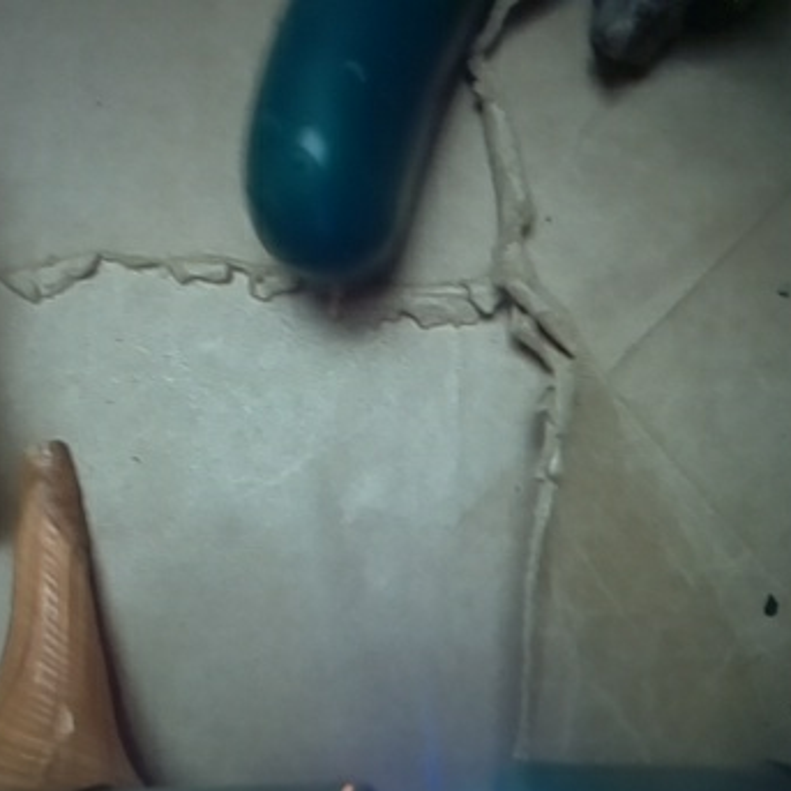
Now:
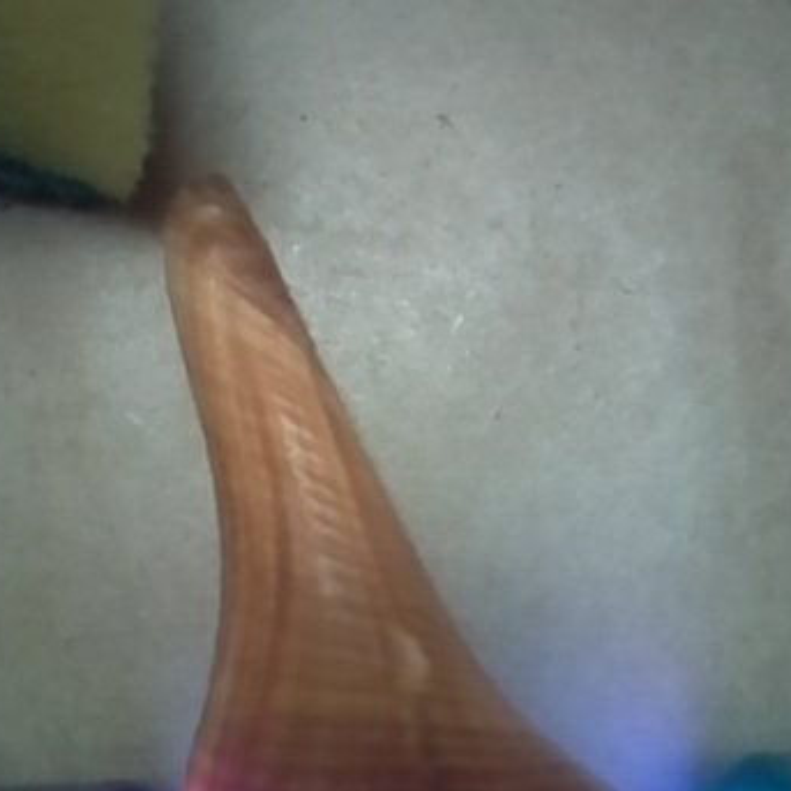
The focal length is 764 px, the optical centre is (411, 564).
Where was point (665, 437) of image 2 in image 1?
[278, 626]
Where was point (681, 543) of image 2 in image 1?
[292, 685]
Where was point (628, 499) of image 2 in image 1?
[259, 663]
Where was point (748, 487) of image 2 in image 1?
[332, 650]
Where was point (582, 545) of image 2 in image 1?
[233, 691]
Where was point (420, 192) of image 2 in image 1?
[127, 503]
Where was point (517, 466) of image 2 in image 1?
[192, 651]
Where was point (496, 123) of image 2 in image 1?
[168, 457]
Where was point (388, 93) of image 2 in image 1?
[105, 447]
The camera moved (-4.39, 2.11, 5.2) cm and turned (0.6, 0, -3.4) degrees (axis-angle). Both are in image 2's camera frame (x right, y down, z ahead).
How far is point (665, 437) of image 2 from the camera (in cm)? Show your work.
Same point in image 1: (278, 626)
Lens distortion: small
Without the rotation = (278, 626) rotated by (-0.6, 0, 3.4) degrees = (274, 626)
Shift in x = 274 - 665 = -391 px
Pixels from centre = 274 - 411 = -137 px
Depth = (focal length × move right - pixels from centre × move ahead) / shift = (764 × (-4.39) - (-137) × 5.2) / (-391) = (-3353.96 - (-712.4)) / (-391) = -2641.56 / (-391) = 6.8 cm
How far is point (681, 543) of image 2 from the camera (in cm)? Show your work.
Same point in image 1: (292, 685)
Lens distortion: small
Without the rotation = (292, 685) rotated by (-0.6, 0, 3.4) degrees = (285, 686)
Shift in x = 285 - 681 = -396 px
Pixels from centre = 285 - 411 = -126 px
Depth = (focal length × move right - pixels from centre × move ahead) / shift = (764 × (-4.39) - (-126) × 5.2) / (-396) = (-3353.96 - (-655.2)) / (-396) = -2698.76 / (-396) = 6.8 cm
